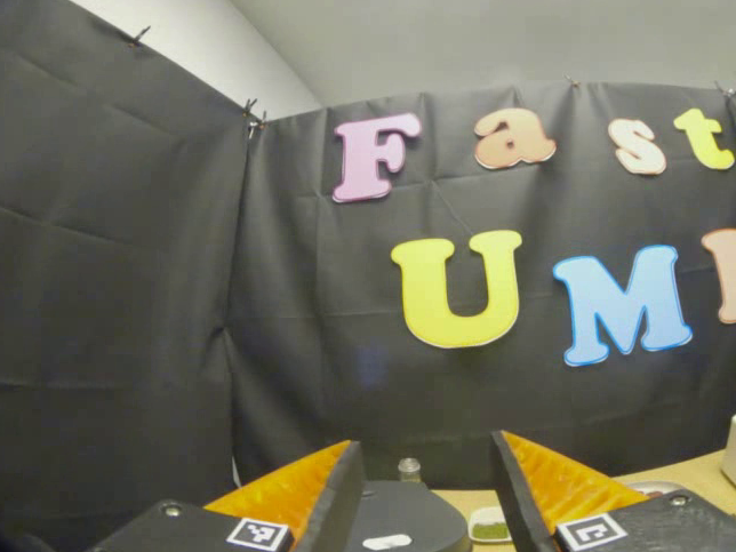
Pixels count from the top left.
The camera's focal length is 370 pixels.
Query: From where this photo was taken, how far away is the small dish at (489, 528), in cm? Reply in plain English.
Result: From the lens, the small dish at (489, 528) is about 56.8 centimetres away.
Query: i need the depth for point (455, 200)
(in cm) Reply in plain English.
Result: Measured from the camera, point (455, 200) is 109.6 centimetres away.
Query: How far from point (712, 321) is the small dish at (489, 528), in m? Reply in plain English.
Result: The distance separating the small dish at (489, 528) and point (712, 321) is roughly 0.914 metres.
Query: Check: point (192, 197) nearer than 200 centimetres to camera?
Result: Yes
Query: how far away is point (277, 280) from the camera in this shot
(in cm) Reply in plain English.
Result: Point (277, 280) is at a depth of 119.2 centimetres.
